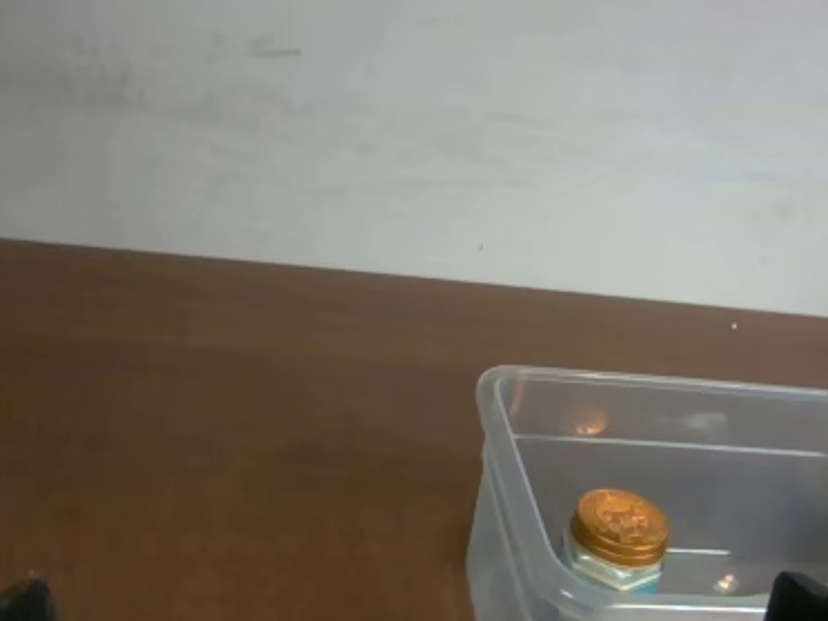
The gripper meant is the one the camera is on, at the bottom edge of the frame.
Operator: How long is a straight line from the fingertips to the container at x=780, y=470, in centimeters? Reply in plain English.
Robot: Right now, the container at x=780, y=470 is 31.0 cm from the gripper tips.
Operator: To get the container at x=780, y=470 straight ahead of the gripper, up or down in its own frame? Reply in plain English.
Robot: In the gripper's frame, pointing straight at the container at x=780, y=470 requires the gripper to move down.
